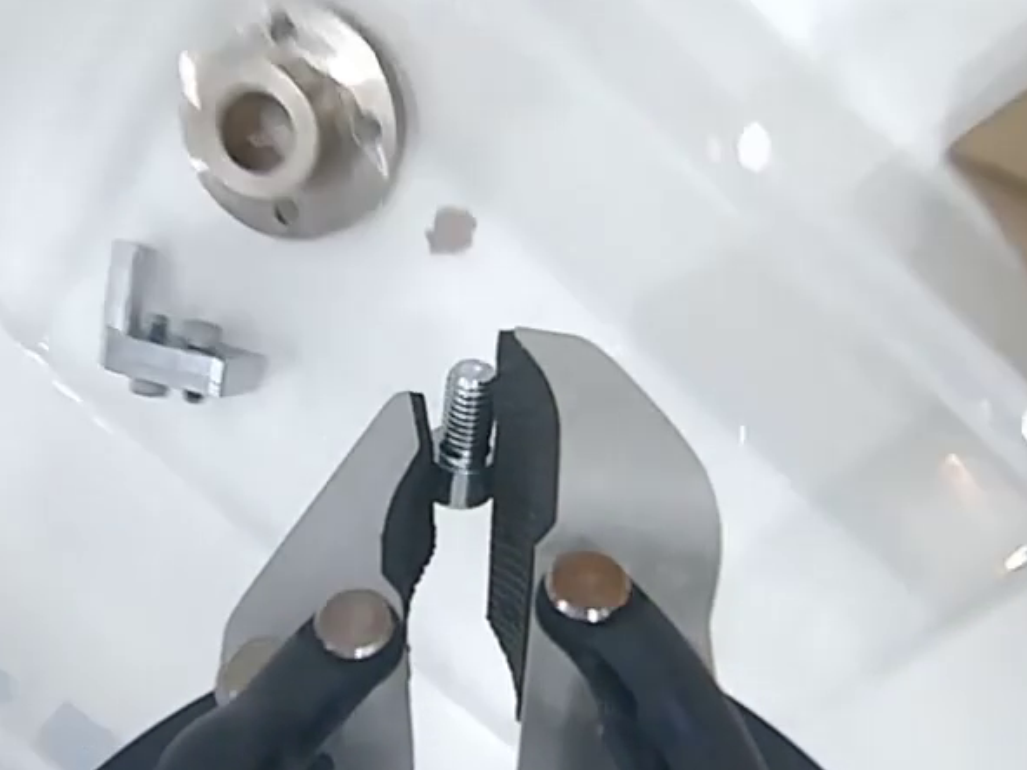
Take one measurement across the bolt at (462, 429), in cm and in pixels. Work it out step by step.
Actual span ≈ 2.1 cm
Opposite edges: (460, 508), (465, 359)
Apparent span = √((465 - 460)² + (508 - 359)²) = 149 px
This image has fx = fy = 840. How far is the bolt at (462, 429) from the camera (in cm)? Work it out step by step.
Depth = focal length × actual span / apparent span = 840 × 2.1 / 149 = 11.8 cm
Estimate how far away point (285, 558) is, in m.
0.10
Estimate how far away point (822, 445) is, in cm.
21.9
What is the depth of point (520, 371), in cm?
11.6
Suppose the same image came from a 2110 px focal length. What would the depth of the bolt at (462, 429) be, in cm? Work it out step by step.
Depth = focal length × actual span / apparent span = 2110 × 2.1 / 149 = 29.7 cm
